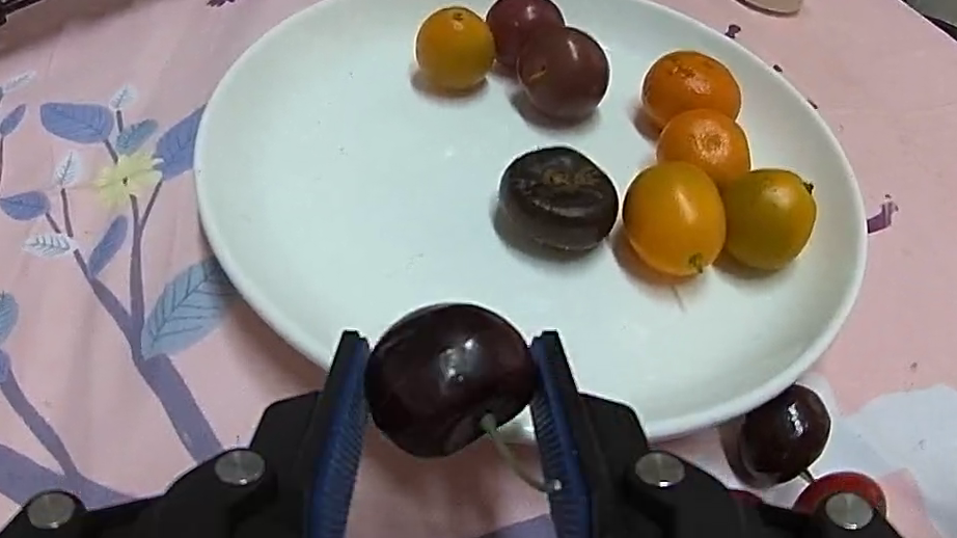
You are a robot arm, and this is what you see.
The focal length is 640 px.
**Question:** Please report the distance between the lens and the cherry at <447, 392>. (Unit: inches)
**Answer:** 4.0 inches.

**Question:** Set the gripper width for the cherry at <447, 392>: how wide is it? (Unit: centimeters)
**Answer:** 3.0 centimeters.

